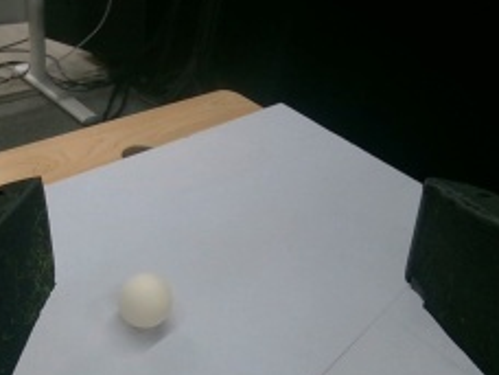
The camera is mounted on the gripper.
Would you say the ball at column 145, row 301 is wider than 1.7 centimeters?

yes

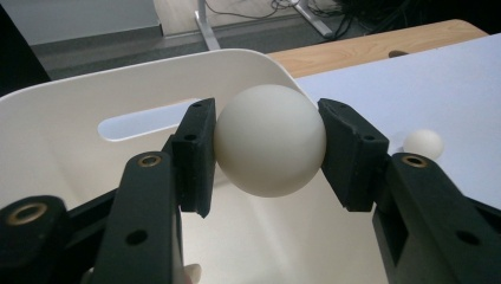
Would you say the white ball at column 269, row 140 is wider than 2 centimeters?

yes

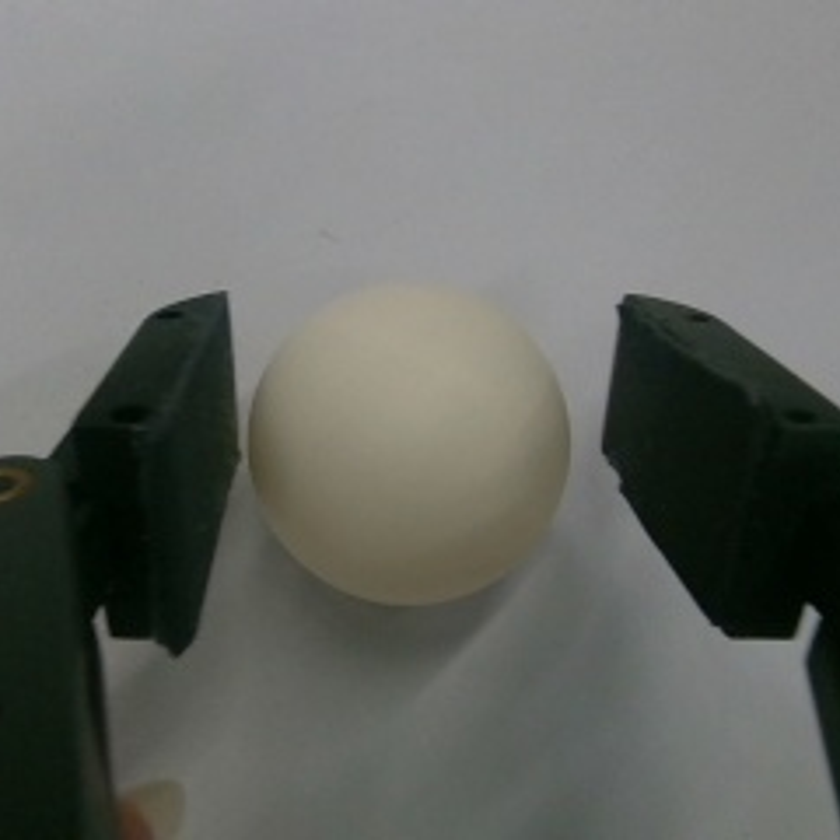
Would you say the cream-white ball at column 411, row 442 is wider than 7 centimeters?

no

